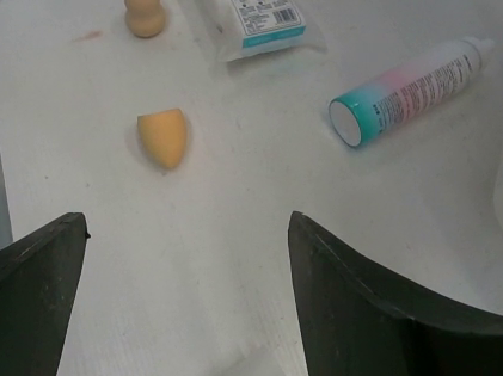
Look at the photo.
* **true width of the bottle at 405,90:** 0.041 metres
* **the bottle at 405,90 maximum length:** 0.154 metres
